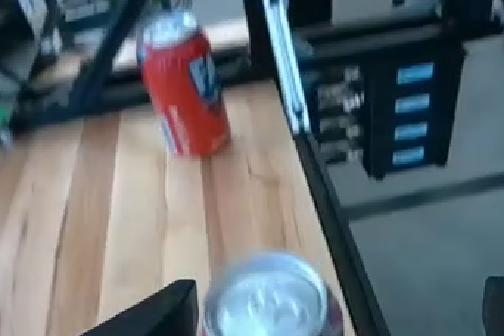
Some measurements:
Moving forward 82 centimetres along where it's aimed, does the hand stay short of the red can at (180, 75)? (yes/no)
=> no
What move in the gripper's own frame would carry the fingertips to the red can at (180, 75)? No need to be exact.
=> It's 11 centimetres to the left, 3 centimetres up and 33 centimetres forward.
